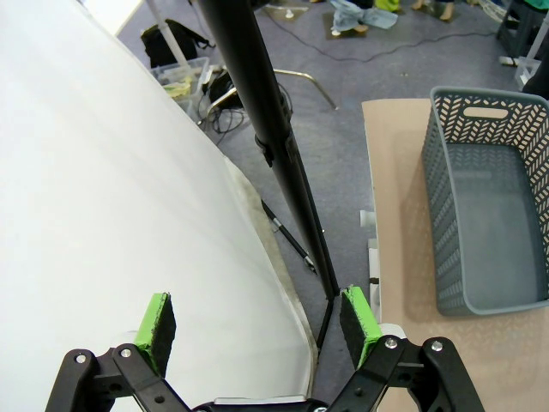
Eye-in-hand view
Query: Say how far the spot at (233, 327) is from the spot at (302, 21). [inches] Just the number.
Result: 85.9
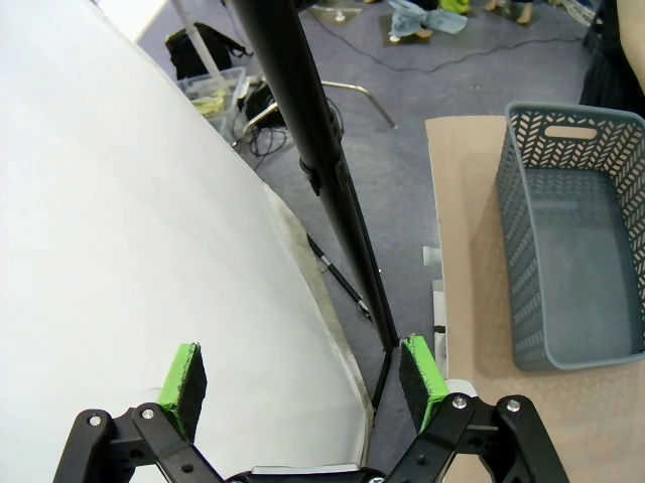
Query: Say how far the spot at (316, 427) is from the spot at (417, 304). [inches] Just the number.
Result: 28.5
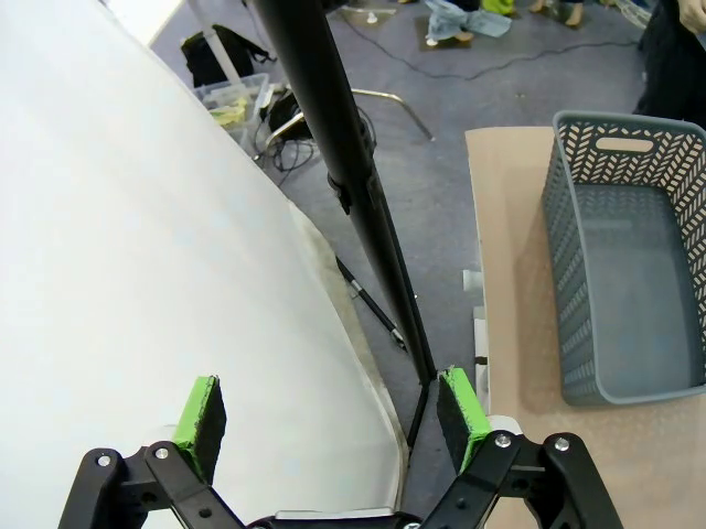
Query: Say how far the spot at (288, 442) is from the spot at (670, 315). [inches] Just the number.
Result: 21.5
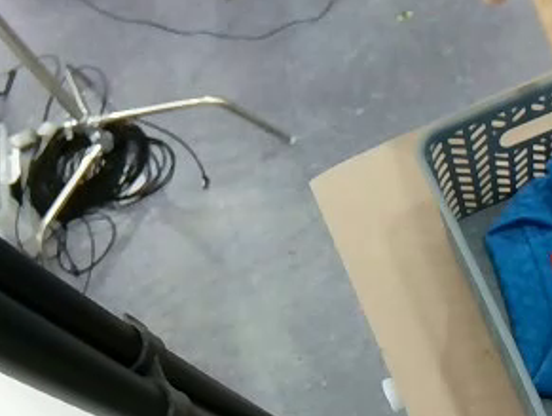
Query: Say how far the spot at (367, 331) is from the spot at (515, 234). [inches] Just the number.
Result: 38.6
